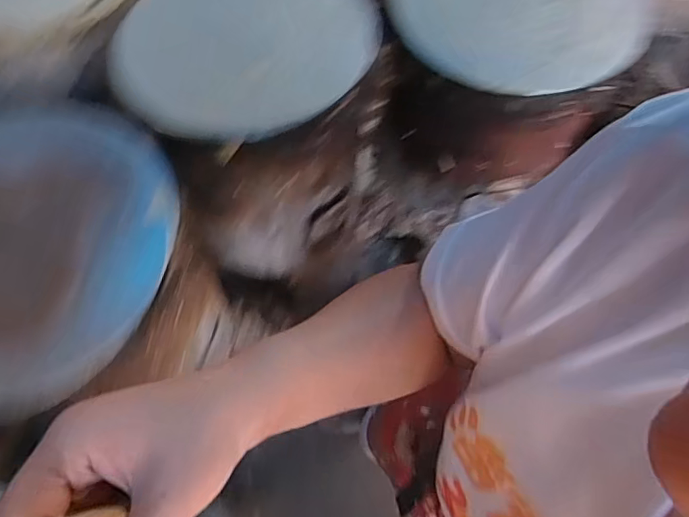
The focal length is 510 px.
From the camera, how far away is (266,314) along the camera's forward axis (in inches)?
61.02

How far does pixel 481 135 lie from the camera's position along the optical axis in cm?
83.5

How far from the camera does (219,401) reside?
229 mm

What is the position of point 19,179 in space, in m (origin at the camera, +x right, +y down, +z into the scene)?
(-0.407, -0.099, 0.611)

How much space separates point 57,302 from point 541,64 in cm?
73.9

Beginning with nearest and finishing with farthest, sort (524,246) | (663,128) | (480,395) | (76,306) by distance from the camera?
(663,128) → (524,246) → (480,395) → (76,306)

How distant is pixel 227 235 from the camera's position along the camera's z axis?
3.368 ft

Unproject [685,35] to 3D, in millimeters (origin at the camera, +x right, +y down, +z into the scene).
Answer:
(615, -406, 959)

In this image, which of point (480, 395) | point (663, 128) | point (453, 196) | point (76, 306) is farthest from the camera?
point (453, 196)

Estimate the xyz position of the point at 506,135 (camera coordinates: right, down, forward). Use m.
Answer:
(0.261, -0.201, 0.844)

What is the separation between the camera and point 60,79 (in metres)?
0.783

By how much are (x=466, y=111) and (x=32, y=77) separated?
0.679m

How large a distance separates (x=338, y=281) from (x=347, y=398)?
143.4 centimetres

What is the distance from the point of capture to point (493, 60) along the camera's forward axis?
2.560 feet

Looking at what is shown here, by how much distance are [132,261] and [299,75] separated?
39.4 cm

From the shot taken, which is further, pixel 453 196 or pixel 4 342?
pixel 453 196

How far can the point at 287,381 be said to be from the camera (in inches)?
10.57

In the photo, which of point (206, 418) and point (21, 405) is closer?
point (206, 418)

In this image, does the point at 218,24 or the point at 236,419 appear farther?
the point at 218,24

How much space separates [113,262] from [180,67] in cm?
34.0

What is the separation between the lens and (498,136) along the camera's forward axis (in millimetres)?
843

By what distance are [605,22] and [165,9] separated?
2.237ft

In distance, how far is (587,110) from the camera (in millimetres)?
817
